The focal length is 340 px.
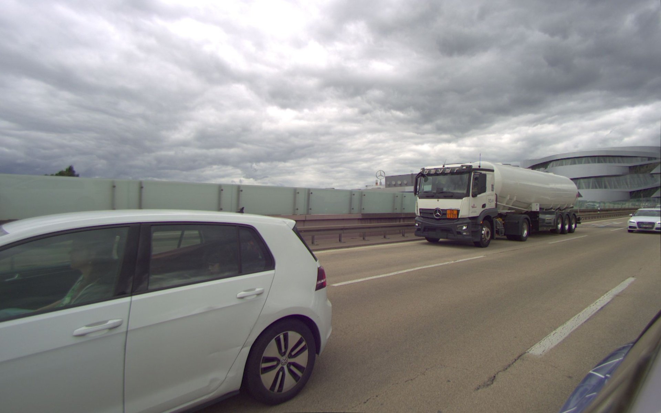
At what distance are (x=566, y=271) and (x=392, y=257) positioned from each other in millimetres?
4010

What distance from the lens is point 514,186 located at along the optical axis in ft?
47.8

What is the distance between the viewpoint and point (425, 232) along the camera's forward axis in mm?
13199

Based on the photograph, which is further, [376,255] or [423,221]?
[423,221]

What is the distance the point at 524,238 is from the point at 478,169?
16.1ft

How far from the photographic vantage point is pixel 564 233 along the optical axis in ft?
60.0

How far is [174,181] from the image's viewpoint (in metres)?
10.0

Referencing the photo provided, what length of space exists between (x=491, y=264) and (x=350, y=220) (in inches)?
276

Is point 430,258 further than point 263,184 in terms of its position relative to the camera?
No

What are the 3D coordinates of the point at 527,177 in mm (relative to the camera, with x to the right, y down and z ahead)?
(9153, -1083, 15486)

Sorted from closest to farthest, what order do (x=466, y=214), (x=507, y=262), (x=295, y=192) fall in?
(x=507, y=262) → (x=466, y=214) → (x=295, y=192)

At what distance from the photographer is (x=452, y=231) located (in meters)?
12.5

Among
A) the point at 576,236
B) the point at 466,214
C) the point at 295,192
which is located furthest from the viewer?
the point at 576,236

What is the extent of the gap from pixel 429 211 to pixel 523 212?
16.6 feet

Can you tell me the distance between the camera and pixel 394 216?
54.7 ft

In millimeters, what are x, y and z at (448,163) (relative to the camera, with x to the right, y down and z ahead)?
(4583, -1400, 12854)

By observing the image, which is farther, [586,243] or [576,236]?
[576,236]

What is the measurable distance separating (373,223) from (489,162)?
5651mm

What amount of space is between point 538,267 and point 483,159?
7575 millimetres

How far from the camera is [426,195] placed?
1316 centimetres

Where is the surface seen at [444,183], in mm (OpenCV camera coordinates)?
(4828, -734, 13978)

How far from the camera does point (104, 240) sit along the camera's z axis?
199cm

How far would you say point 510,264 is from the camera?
8597 millimetres
